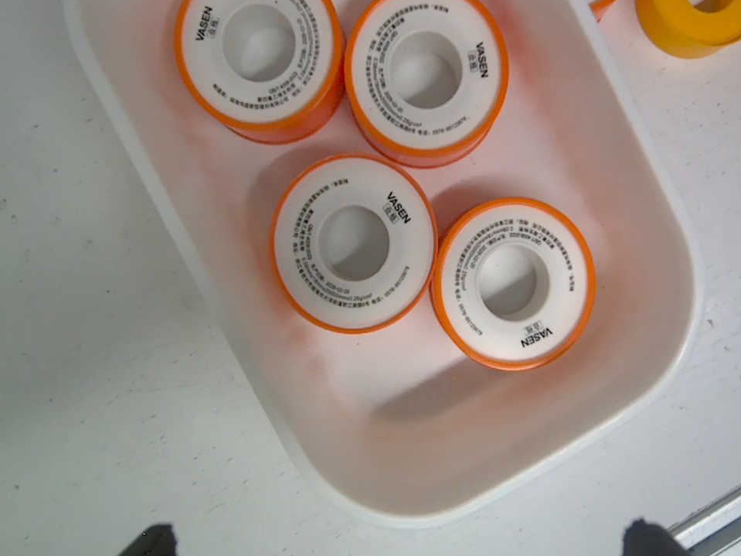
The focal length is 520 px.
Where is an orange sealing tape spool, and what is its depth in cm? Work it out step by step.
Position in the image: (259, 36)
Endpoints: (175, 47), (343, 47)
Apparent size = 343 - 175 = 168 px
Real size ≈ 7.0 cm
Depth = focal length × real size / apparent size = 520 × 7.0 / 168 = 21.7 cm
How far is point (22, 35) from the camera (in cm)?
24.1
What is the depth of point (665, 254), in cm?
19.7
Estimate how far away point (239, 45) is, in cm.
22.8
